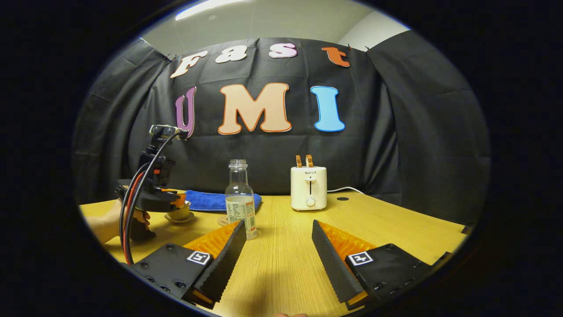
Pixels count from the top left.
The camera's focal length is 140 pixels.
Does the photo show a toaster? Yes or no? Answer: Yes.
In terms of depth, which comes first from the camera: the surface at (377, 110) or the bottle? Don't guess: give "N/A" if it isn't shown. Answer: The bottle.
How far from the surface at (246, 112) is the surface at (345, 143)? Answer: 51.4 cm.
